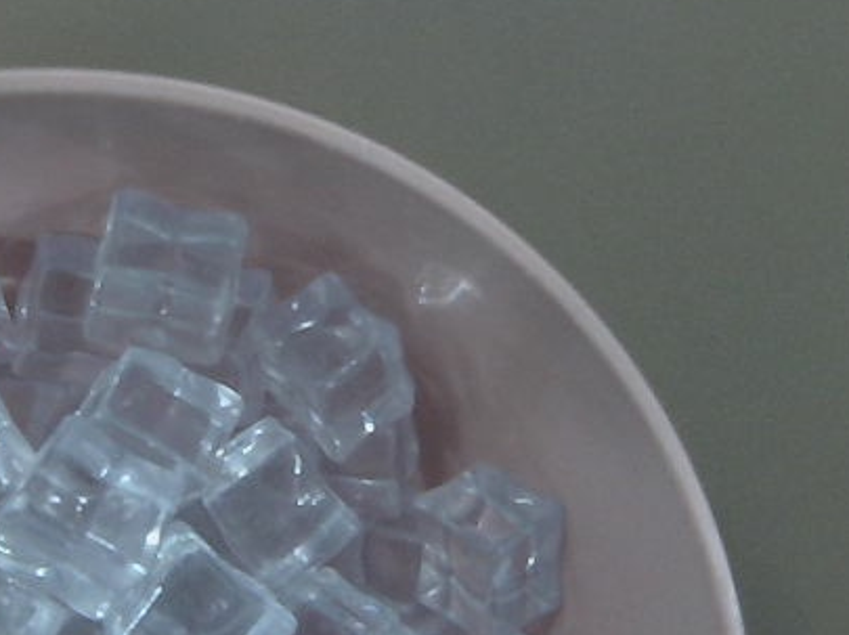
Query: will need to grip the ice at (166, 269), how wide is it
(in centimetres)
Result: 2.4cm
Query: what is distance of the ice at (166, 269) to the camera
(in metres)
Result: 0.170m
